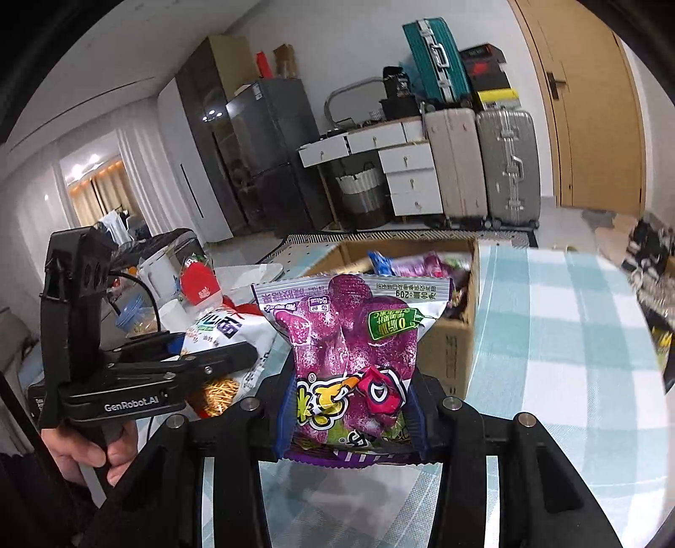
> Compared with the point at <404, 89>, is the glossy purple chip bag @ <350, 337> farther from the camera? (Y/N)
N
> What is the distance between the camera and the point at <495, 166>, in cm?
The depth is 123.6 centimetres.
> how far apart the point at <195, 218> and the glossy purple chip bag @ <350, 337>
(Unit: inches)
Roughly 138.3 inches in a straight line.
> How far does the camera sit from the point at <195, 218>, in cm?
Roughly 283.6 centimetres.
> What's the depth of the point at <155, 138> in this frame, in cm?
Close to 217.5 centimetres.
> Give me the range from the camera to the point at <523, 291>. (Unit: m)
About 0.310 metres from the camera.
